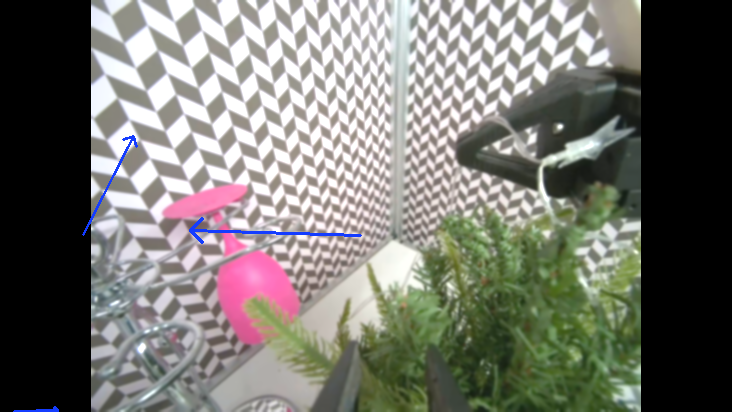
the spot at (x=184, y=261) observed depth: 35.6 cm.
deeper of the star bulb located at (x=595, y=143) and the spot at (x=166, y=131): The spot at (x=166, y=131).
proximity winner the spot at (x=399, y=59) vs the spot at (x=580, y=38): The spot at (x=580, y=38).
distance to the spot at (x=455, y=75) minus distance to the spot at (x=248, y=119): 13.4 cm.
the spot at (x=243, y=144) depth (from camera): 36.0 cm.
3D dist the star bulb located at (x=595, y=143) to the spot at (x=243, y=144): 39.7 cm.
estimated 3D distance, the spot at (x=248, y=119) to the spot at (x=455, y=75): 41.4 cm.
